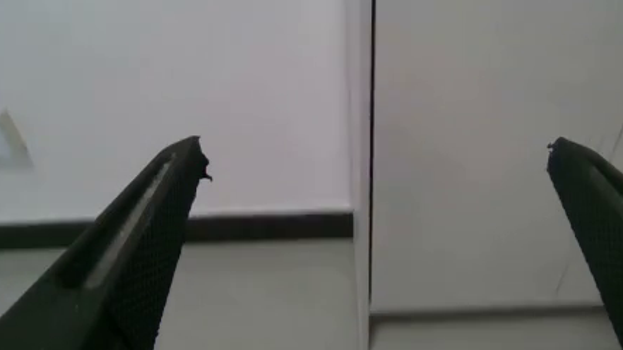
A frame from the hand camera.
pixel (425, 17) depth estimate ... 328 mm
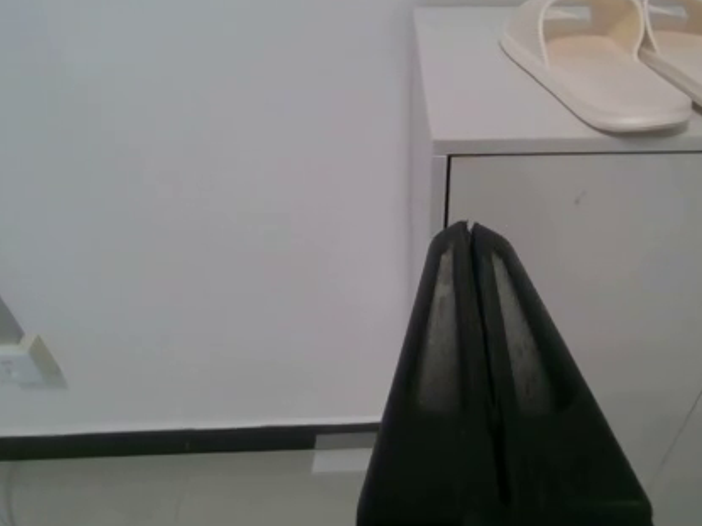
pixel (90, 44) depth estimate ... 516 mm
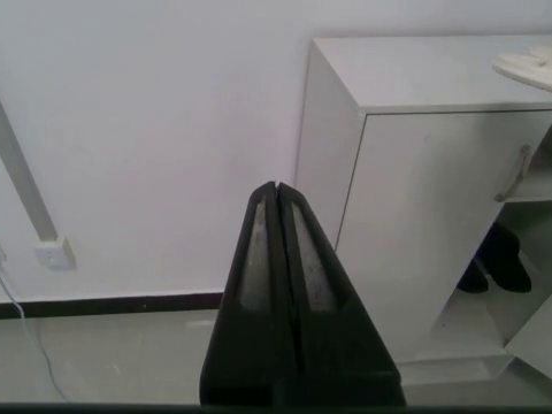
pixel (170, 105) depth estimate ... 613 mm
